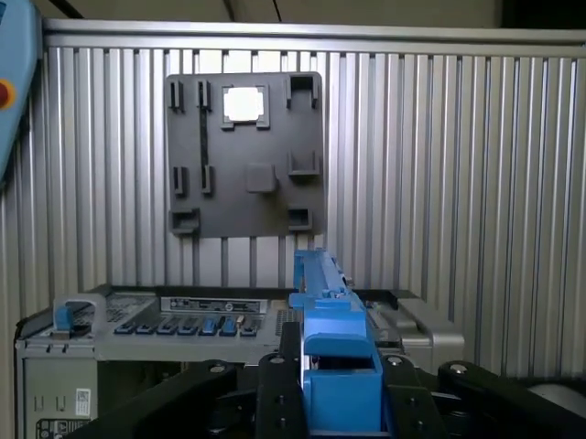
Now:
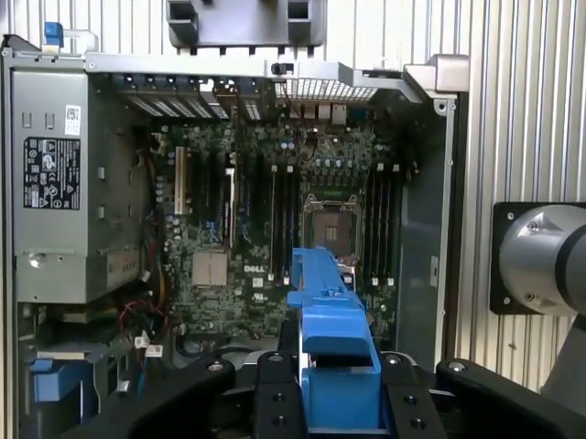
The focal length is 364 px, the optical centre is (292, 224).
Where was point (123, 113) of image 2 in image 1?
hidden
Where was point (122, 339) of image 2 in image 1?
out of view
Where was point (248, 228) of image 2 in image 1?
hidden
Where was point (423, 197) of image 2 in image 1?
hidden
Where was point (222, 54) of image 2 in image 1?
[224, 244]
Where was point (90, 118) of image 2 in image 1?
[100, 396]
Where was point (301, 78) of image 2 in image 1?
hidden
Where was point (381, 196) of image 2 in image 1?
hidden
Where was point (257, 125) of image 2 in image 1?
hidden
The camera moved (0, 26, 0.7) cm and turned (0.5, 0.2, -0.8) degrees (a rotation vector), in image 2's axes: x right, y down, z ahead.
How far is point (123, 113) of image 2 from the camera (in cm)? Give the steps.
Same point in image 1: hidden, so can't triangulate
Depth: about 39.1 cm
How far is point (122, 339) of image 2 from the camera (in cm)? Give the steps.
Same point in image 1: out of view, so can't triangulate
Depth: about 41.0 cm
